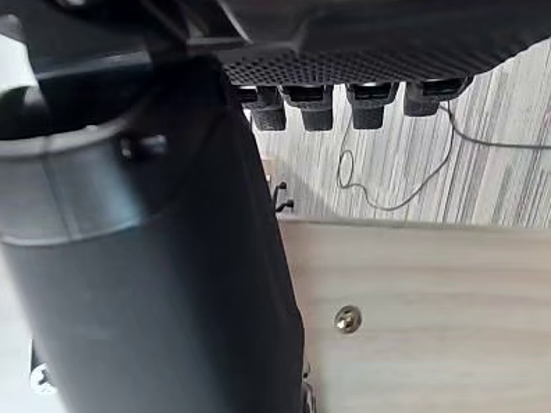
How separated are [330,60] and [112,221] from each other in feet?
0.130

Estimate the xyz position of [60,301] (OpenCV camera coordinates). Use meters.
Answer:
(-0.025, 0.011, 0.052)

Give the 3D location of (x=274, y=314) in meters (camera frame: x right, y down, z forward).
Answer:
(0.000, 0.017, 0.066)

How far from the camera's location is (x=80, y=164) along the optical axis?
4.6 cm

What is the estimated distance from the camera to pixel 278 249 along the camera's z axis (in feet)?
0.234

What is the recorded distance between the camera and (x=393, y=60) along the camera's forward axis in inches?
2.53

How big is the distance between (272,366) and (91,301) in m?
0.029

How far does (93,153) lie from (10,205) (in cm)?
1.2

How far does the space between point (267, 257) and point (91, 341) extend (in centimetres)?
2.5

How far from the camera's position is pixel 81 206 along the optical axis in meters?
0.048

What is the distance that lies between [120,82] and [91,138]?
10 millimetres

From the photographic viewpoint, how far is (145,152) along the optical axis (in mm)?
48

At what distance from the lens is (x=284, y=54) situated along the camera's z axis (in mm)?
63

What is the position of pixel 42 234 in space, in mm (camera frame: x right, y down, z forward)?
(-26, 3, 49)

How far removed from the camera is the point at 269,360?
0.215 ft

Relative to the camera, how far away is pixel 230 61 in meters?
0.067

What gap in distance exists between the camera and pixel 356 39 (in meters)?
0.055

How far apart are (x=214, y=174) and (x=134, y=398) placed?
30mm
